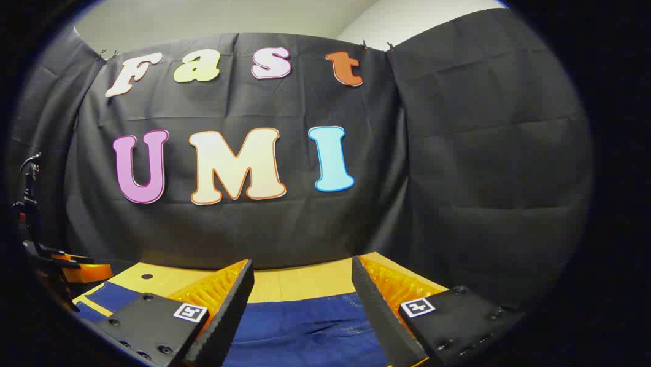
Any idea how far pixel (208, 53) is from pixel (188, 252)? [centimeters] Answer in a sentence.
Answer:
distance from pixel (208, 53) to pixel (188, 252) is roughly 109.1 cm
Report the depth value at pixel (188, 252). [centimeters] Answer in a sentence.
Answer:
The photo places pixel (188, 252) at a depth of 66.3 cm.
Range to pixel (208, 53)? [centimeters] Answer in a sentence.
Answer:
The range from the camera to pixel (208, 53) is 64.6 cm.
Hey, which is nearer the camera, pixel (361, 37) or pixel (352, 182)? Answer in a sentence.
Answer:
Of pixel (361, 37) and pixel (352, 182), the lower depth value goes to pixel (352, 182).
